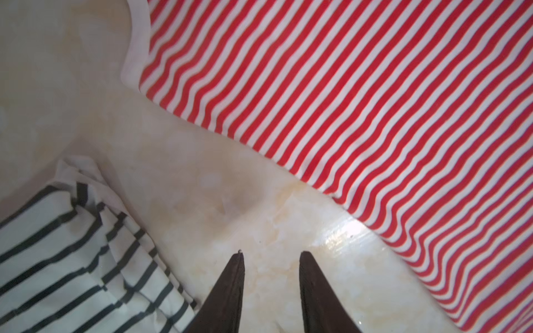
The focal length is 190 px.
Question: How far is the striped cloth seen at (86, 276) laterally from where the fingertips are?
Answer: The lateral move that lines the hand up with the striped cloth seen at (86, 276) is 12.6 cm to the left.

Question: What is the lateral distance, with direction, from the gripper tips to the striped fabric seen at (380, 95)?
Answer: Relative to the jaws, the side-to-side position of the striped fabric seen at (380, 95) is 7.8 cm to the right.

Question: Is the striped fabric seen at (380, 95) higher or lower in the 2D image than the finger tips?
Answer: In the 2D image, the striped fabric seen at (380, 95) appears higher than the finger tips.

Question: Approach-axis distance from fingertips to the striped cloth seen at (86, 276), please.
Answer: Projected onto the approach axis, the distance from the fingertips to the striped cloth seen at (86, 276) comes to 2.3 cm.

